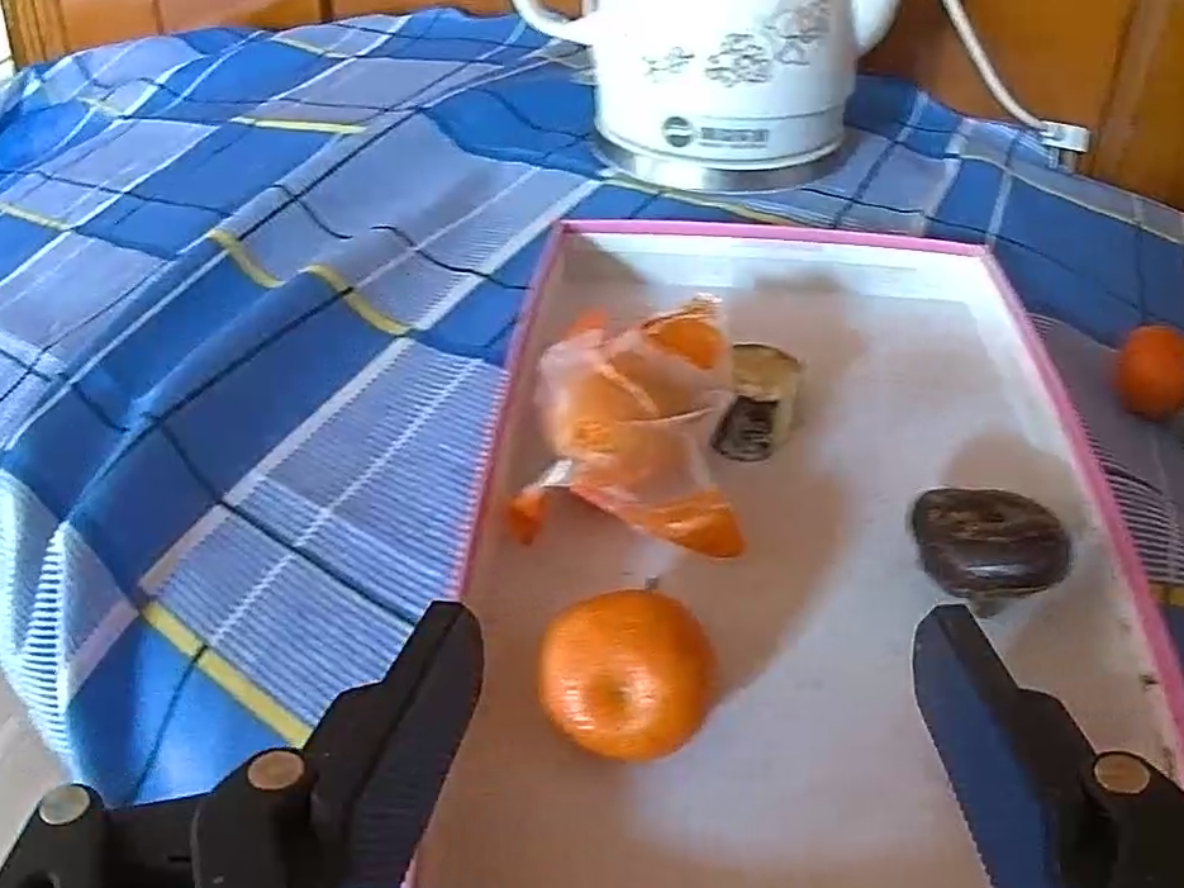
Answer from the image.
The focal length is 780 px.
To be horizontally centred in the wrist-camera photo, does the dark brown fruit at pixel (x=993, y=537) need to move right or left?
left
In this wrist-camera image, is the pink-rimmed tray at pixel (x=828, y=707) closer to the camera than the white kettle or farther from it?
closer
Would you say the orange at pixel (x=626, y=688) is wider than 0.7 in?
yes
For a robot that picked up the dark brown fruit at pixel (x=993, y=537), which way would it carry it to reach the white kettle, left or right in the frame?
left
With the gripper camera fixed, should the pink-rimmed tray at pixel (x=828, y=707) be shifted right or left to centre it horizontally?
left
